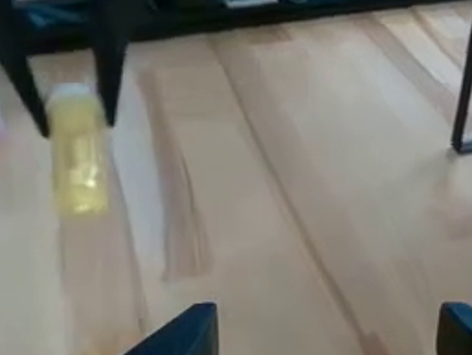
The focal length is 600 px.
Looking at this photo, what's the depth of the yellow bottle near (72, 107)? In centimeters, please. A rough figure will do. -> 27 cm
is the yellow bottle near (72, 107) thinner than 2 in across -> yep
